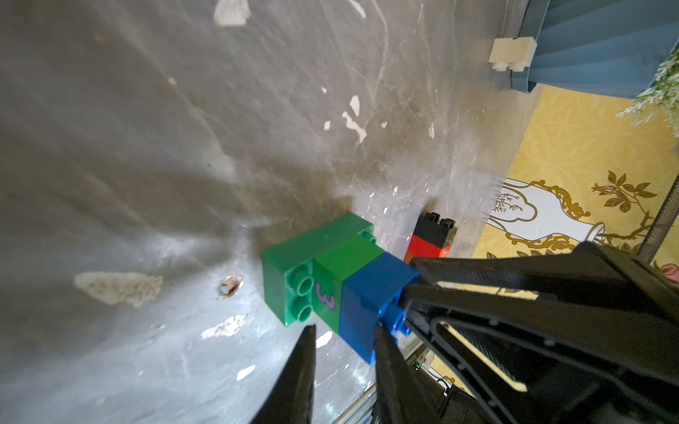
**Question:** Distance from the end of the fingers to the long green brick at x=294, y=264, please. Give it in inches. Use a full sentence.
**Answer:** From the fingertips, the distance to the long green brick at x=294, y=264 comes to 1.4 inches.

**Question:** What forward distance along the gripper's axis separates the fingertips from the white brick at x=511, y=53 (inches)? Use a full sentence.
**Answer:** Ignoring sideways offset, the white brick at x=511, y=53 is ahead of the fingertips along the gripper's pointing direction by 8.0 inches.

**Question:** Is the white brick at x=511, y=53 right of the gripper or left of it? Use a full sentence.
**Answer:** From the hand's current position, the white brick at x=511, y=53 is to the right.

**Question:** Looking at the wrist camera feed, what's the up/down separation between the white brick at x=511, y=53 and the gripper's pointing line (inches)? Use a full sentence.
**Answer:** Measured in the wrist cam image, the white brick at x=511, y=53's vertical distance from the end effector's aim line is 4.2 inches up.

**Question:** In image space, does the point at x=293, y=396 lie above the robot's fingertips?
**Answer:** No.

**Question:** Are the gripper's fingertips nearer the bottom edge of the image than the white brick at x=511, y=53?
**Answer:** Yes.

